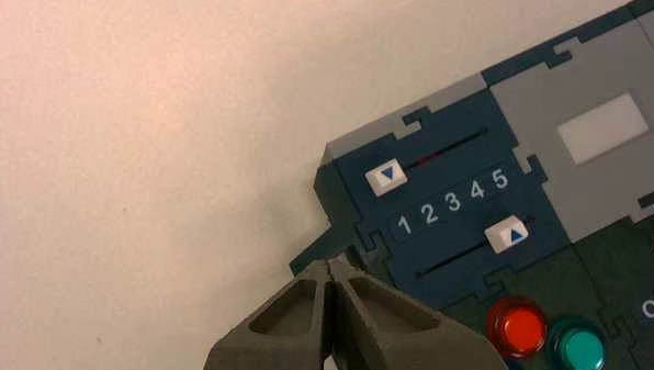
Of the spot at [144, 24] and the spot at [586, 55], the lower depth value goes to the spot at [586, 55].
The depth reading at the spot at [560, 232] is twenty-seven centimetres.
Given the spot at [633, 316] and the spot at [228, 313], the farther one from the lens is the spot at [228, 313].
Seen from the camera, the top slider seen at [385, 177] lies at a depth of twenty-five centimetres.
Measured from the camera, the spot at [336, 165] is twenty-seven centimetres away.
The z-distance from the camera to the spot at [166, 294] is thirty-three centimetres.
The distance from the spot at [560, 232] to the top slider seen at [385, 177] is ten centimetres.
